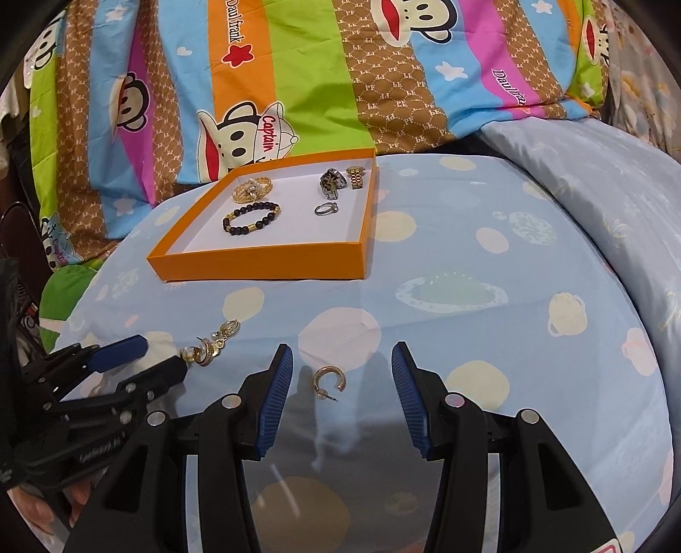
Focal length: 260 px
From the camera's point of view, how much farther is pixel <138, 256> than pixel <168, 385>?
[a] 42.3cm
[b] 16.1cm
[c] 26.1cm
[b]
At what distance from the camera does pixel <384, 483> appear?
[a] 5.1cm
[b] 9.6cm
[b]
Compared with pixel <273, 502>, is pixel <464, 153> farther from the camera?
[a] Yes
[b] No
[a]
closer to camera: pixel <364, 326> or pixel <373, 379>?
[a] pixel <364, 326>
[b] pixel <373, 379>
[b]
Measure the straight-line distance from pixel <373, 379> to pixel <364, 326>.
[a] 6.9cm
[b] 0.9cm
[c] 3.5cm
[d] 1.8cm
[c]
